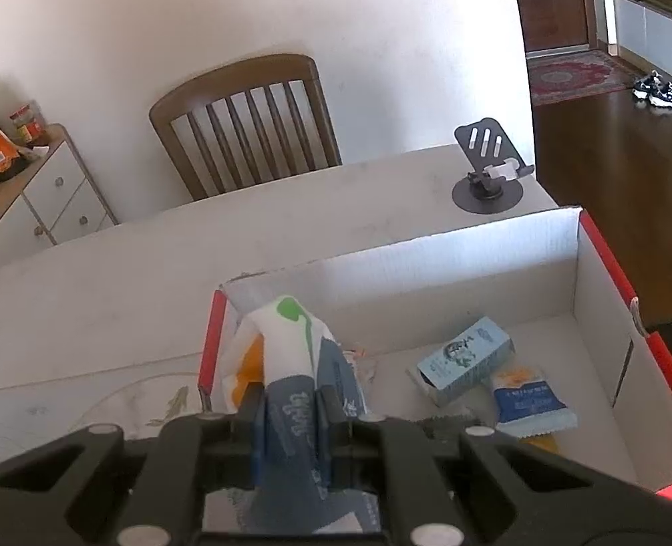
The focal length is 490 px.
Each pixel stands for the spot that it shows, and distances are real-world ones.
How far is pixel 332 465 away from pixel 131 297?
54.4 centimetres

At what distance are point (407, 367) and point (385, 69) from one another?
101.9cm

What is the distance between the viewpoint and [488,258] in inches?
13.91

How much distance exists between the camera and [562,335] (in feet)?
1.233

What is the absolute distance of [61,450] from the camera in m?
0.072

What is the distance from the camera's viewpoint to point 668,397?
218 mm

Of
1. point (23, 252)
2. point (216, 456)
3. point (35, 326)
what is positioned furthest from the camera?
point (23, 252)

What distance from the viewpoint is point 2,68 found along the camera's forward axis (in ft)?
3.556

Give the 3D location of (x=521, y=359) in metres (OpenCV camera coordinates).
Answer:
(0.148, 0.068, 0.371)

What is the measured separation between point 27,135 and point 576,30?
2.982 m

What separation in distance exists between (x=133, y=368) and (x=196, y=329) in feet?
0.260

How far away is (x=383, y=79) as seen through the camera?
1.232 meters

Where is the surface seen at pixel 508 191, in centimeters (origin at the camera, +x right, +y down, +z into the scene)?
(19.7, -9.2, 53.9)

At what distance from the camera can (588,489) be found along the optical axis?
0.064 metres

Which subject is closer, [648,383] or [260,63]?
[648,383]

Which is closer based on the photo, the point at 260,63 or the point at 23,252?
the point at 23,252

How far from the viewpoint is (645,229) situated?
57.43 inches
